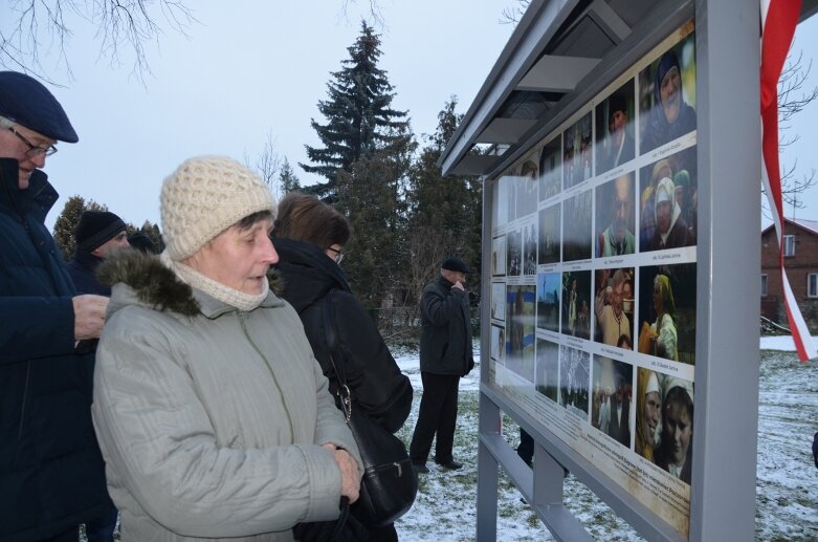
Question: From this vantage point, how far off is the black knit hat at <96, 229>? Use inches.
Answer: 133.1

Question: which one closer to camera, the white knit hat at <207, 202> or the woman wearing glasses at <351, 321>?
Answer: white knit hat

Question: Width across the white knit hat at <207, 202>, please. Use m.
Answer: 0.235

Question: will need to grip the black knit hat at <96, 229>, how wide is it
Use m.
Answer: 0.224

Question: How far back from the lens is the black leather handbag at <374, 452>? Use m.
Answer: 2.051

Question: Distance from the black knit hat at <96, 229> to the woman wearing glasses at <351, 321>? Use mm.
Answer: 1825

